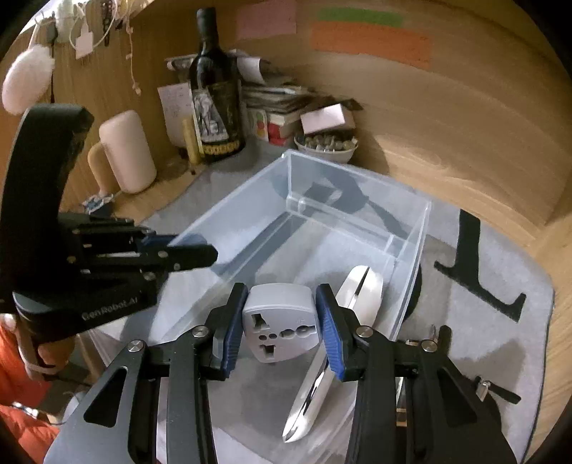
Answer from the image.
Input: Can you tell how far the pink cylinder at <127, 150> is from the camera (centimeters)? Format: JSON
Output: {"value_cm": 28.7}
Input: Estimate depth: the grey travel adapter at <281, 327>. (in centimeters) Format: JSON
Output: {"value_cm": 10.1}
Input: What's the camera depth reading for the point at <240, 401> (centimeters)? Format: JSON
Output: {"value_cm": 13.3}
